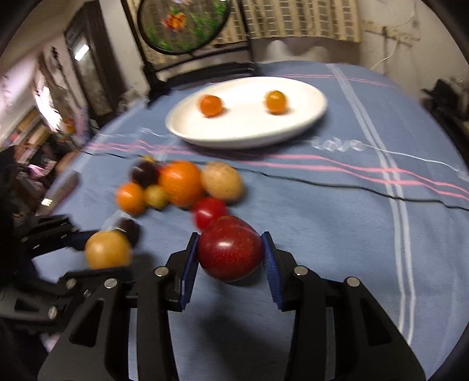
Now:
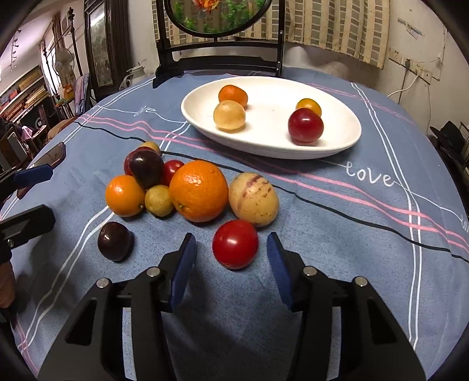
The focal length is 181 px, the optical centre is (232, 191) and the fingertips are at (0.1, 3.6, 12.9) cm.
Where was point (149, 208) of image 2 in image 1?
[150, 203]
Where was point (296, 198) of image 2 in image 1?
[263, 176]
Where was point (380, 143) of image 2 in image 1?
[351, 113]
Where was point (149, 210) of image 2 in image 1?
[150, 205]
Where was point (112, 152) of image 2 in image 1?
[119, 170]
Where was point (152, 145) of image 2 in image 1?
[149, 158]
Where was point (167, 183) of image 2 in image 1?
[161, 183]
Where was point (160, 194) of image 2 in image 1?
[157, 192]
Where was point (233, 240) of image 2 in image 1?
[204, 211]
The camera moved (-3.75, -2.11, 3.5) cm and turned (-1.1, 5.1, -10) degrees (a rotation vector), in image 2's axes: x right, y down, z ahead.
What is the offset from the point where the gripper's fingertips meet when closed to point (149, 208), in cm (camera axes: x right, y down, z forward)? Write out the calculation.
Match in image 1: (150, 203)
Lens distortion: small
With the camera's turn undone = (150, 203) rotated by (1.1, -5.1, 10) degrees = (129, 183)
Shift in y = 183 - 208 = -25 px
Pixels from centre = 183 - 191 = -8 px
Depth = (focal length × move down - pixels from centre × move ahead) / shift = (181 × (-2.11) - (-8) × 3.5) / (-25) = (-381.91 - (-28)) / (-25) = -353.91 / (-25) = 14.2 cm
Right of the camera ≈ -7.1 cm
Down from the camera ≈ 1.4 cm
From the fingertips = (right, down, depth) - fingertips = (-7.1, 1.4, 14.2) - (0.1, 3.6, 12.9) = (-7.2, -2.2, 1.3) cm
Would closing now pinch that exact spot? no
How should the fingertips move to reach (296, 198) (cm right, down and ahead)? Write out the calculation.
Match in image 1: (263, 176)
Lens distortion: small
With the camera's turn undone = (263, 176) rotated by (1.1, -5.1, 10) degrees = (249, 177)
Shift in x = 249 - 296 = -47 px
Pixels from centre = 249 - 232 = 17 px
Depth = (focal length × move right - pixels from centre × move ahead) / shift = (181 × (-3.75) - 17 × 3.5) / (-47) = (-678.75 - 59.5) / (-47) = -738.25 / (-47) = 15.7 cm
Right of the camera ≈ 5.8 cm
Down from the camera ≈ 0.6 cm
From the fingertips = (right, down, depth) - fingertips = (5.8, 0.6, 15.7) - (0.1, 3.6, 12.9) = (5.7, -3.0, 2.8) cm
Would closing now pinch that exact spot? no
